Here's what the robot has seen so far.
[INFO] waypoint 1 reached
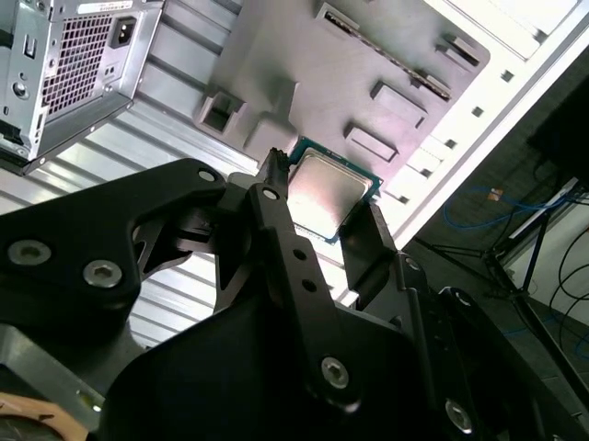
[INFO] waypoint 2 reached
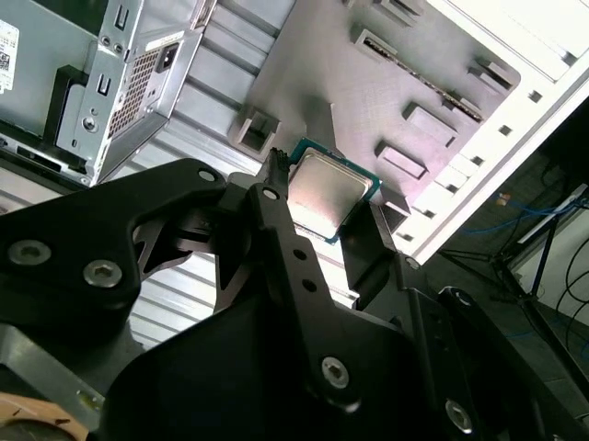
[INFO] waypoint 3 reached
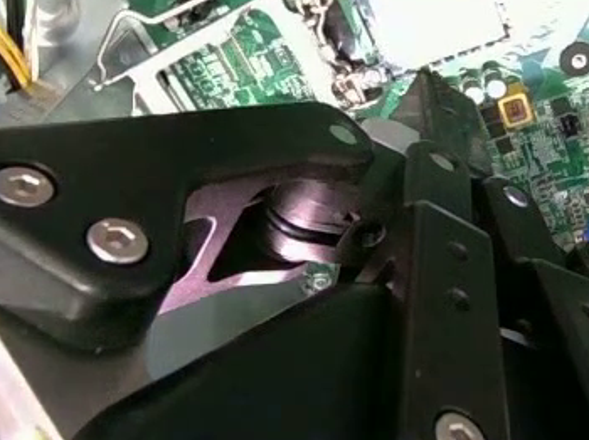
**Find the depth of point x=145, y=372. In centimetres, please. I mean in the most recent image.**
roughly 7.8 cm

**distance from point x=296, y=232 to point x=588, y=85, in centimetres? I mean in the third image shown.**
roughly 13.8 cm

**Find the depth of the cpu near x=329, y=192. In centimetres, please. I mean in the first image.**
roughly 15.0 cm

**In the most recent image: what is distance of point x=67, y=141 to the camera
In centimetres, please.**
roughly 8.6 cm

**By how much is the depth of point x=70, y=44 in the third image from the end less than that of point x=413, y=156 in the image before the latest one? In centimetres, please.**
14.7 cm

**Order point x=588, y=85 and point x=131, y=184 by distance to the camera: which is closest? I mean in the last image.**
point x=131, y=184

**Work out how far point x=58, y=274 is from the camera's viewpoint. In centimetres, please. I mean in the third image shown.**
roughly 7.2 cm

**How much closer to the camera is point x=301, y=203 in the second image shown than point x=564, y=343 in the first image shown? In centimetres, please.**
146.7 cm

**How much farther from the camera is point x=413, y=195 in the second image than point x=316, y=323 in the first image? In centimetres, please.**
34.3 cm

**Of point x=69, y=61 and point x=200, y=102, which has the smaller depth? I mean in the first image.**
point x=69, y=61

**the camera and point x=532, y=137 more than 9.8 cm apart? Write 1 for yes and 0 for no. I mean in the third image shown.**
1

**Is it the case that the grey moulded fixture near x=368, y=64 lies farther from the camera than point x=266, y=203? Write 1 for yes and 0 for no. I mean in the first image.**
1

